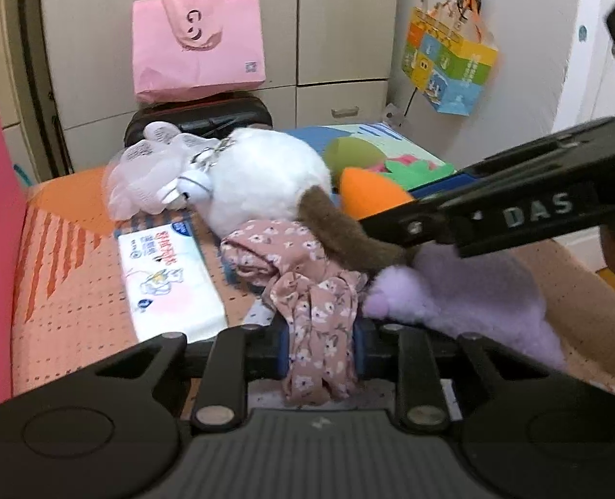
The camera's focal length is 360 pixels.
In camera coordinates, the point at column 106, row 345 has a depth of 15.5 cm.
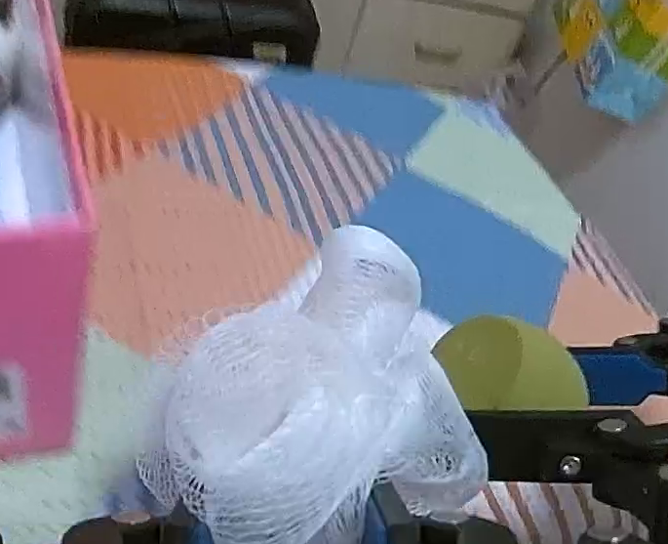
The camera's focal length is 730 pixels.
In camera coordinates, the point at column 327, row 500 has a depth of 11.5 cm.
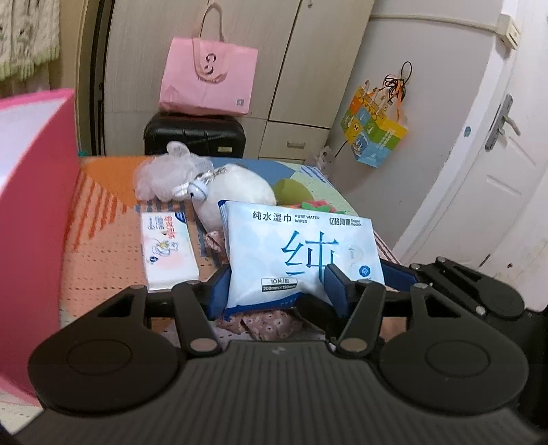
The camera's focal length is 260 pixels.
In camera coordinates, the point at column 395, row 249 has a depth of 84.5 cm.
